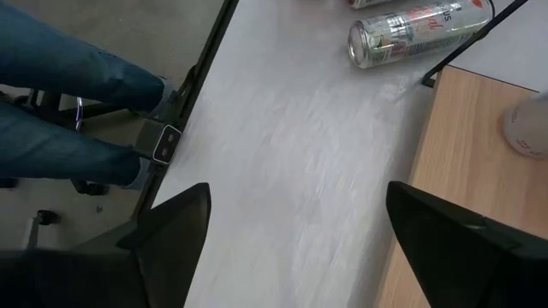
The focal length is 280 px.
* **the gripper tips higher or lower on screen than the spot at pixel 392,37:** lower
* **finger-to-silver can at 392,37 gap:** 11 inches
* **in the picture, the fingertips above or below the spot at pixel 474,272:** above
